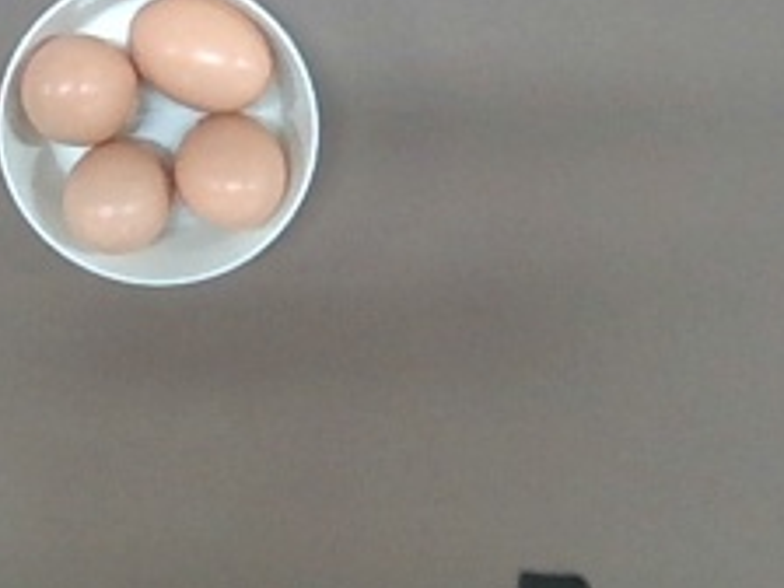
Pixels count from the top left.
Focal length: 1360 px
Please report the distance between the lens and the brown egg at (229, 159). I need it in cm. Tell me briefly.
About 50.4 cm from the camera.

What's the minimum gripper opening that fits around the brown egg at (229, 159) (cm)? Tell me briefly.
4.0 cm or so.

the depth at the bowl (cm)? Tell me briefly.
51.6 cm, roughly.

